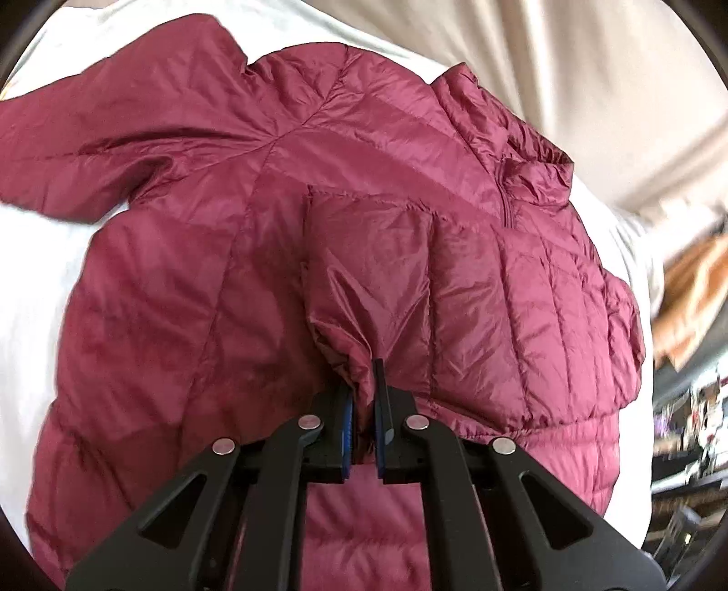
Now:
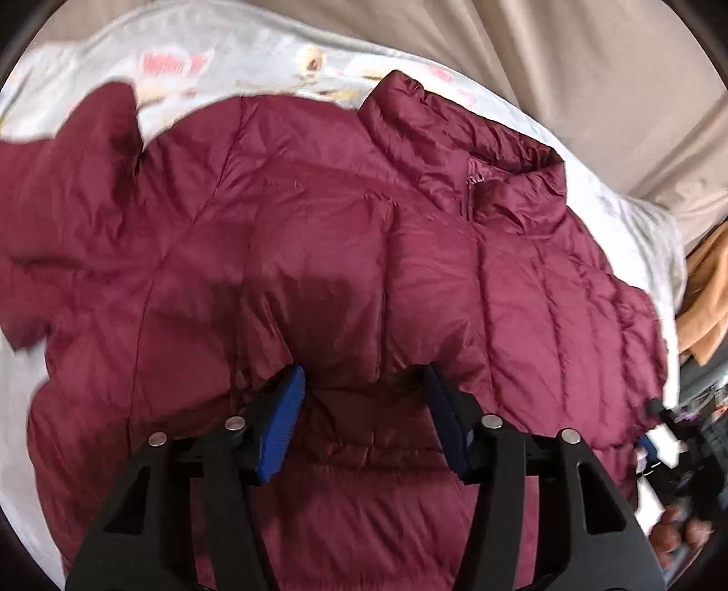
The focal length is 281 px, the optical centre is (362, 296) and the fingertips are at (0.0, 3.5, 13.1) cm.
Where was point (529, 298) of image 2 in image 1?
[540, 295]
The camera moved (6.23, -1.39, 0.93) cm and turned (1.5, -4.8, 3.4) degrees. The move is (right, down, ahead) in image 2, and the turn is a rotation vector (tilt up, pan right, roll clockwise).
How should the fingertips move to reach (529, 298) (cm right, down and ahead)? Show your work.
Same point in image 1: (540, 295)
Lens distortion: too large to triangulate
Estimated depth: about 16.1 cm
Right of the camera: about 10.9 cm
Down from the camera: about 0.1 cm
From the fingertips = (right, down, depth) - fingertips = (10.9, 0.1, 16.1) - (0.0, 3.5, 13.1) = (10.9, -3.4, 3.0) cm
If I closed now, would that point be between the fingertips? no
